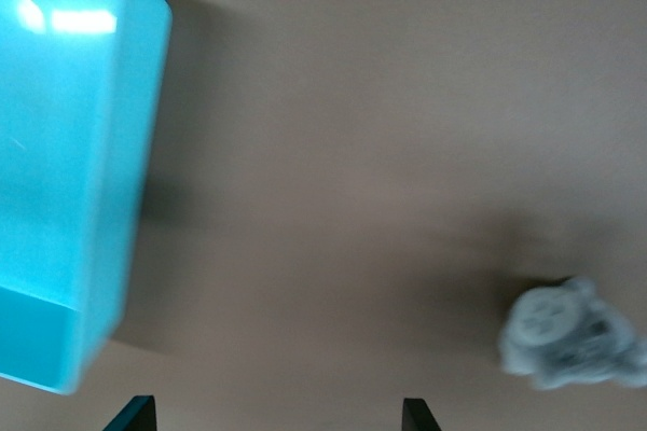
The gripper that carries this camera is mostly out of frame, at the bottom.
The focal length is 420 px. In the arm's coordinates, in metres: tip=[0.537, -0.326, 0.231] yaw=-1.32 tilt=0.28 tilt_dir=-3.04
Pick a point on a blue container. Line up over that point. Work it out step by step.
Blue container: at (58, 75)
Where the gripper would land: (304, 238)
Error right in the image ≈ -0.200 m
Error up in the image ≈ 0.143 m
Image right, in the arm's axes = (cos(yaw), sin(yaw)) = (cos(-1.32), sin(-1.32)) = (0.248, -0.969)
Image up, in the arm's axes = (-sin(yaw), cos(yaw)) = (0.969, 0.248)
Move = error right × image right + error up × image up = -0.200 × (0.248, -0.969) + 0.143 × (0.969, 0.248) = (0.089, 0.229) m
New position = tip + move = (0.537, -0.326) + (0.089, 0.229) = (0.626, -0.097) m
Distance to move = √(0.089² + 0.229²) = 0.246 m
Lined up before the move (within 0.02 m)? 0.246 ≥ 0.02, so no
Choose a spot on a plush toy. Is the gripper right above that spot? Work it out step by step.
Plush toy: at (564, 336)
Where the gripper would land: (304, 238)
Error right in the image ≈ 0.214 m
Error up in the image ≈ -0.066 m
Image right, in the arm's axes = (cos(yaw), sin(yaw)) = (cos(-1.32), sin(-1.32)) = (0.248, -0.969)
Image up, in the arm's axes = (-sin(yaw), cos(yaw)) = (0.969, 0.248)
Move = error right × image right + error up × image up = 0.214 × (0.248, -0.969) + (-0.066) × (0.969, 0.248) = (-0.011, -0.224) m
New position = tip + move = (0.537, -0.326) + (-0.011, -0.224) = (0.526, -0.550) m
Distance to move = √((-0.011)² + (-0.224)²) = 0.224 m
Lined up (within 0.02 m)? 0.224 ≥ 0.02, so no
